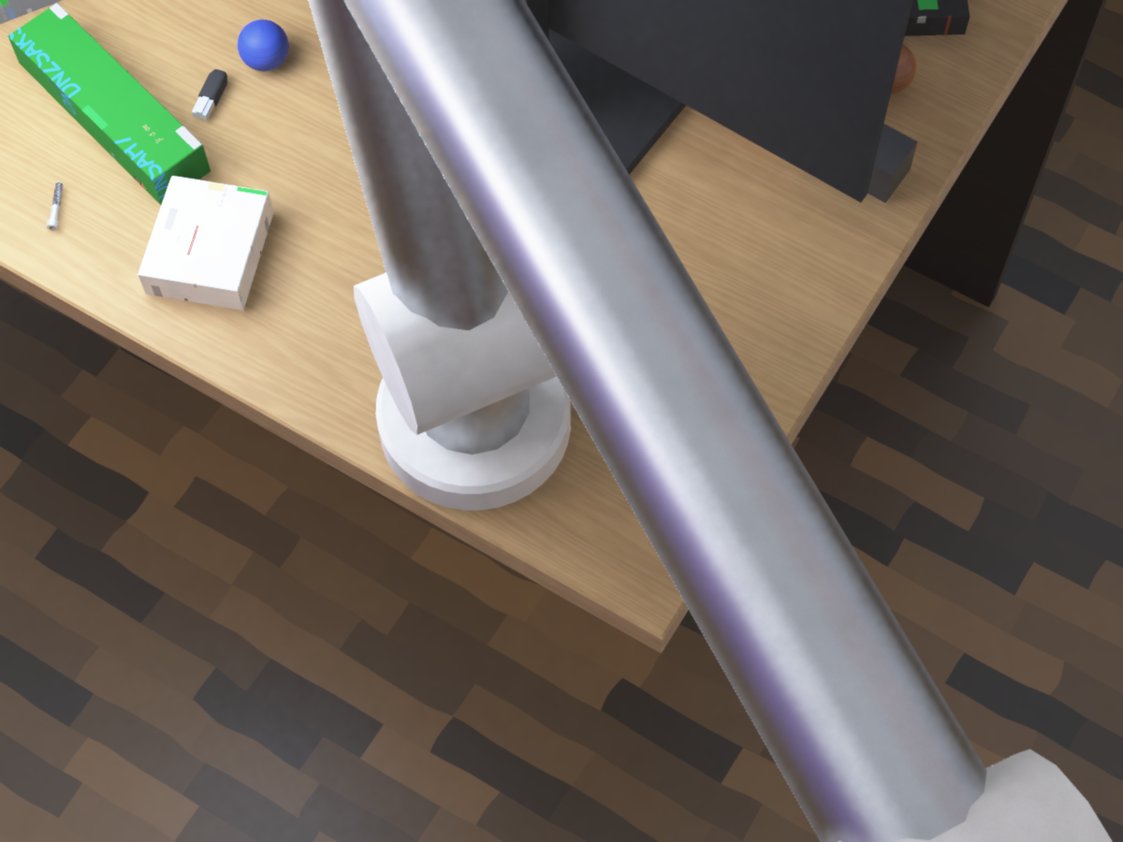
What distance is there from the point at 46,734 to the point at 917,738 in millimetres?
1356

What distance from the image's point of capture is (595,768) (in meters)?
1.97

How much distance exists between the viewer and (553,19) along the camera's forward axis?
4.605ft

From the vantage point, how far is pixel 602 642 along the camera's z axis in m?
2.03

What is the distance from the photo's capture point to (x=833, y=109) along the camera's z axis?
128.3 cm

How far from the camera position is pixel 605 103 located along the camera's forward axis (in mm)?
1498

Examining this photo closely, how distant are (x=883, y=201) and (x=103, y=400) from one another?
1.03 metres

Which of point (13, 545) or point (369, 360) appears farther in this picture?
point (13, 545)

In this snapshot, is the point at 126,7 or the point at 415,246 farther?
the point at 126,7

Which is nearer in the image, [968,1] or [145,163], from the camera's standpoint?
[145,163]

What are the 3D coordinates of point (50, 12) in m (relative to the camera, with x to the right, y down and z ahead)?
(-0.396, -0.316, 1.509)

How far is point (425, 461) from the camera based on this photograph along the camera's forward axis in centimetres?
133.4

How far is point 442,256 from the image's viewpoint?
1.17 m

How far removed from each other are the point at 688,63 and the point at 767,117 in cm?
6.7

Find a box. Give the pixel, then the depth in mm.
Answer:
(207, 242), 1422 mm

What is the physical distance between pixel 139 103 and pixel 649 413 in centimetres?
73.0

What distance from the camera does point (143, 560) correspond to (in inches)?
81.68

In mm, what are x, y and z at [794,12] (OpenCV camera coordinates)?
(147, -257, 1228)

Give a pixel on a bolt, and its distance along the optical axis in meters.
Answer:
[55,209], 1.462 meters
